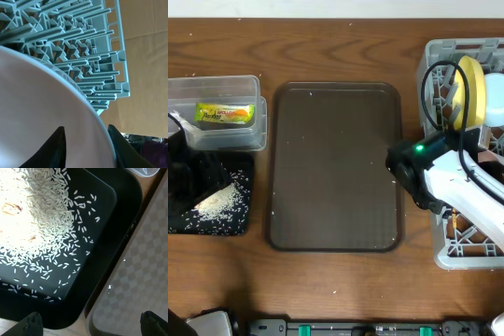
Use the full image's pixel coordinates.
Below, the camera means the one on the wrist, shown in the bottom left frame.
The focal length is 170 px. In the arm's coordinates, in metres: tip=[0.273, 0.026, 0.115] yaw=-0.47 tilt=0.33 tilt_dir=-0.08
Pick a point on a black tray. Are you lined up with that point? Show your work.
Black tray: at (99, 245)
Spot straight below the gripper: (58, 256)
Offset right in the image ~ 0.051 m
Offset up in the image ~ 0.012 m
Image right, in the arm's axes = (cos(yaw), sin(yaw)) = (cos(-0.47), sin(-0.47)) = (0.892, -0.453)
Image up, in the arm's axes = (-sin(yaw), cos(yaw)) = (0.453, 0.892)
Move = offset right * image right + offset up * image up = 0.051 * (0.892, -0.453) + 0.012 * (0.453, 0.892) = (0.051, -0.012) m
Target = tip + move = (0.273, 0.026) + (0.051, -0.012) = (0.324, 0.014) m
Distance to move = sqrt(0.051**2 + (-0.012)**2) = 0.052 m
Lined up (within 0.02 m)? 0.052 >= 0.02, so no
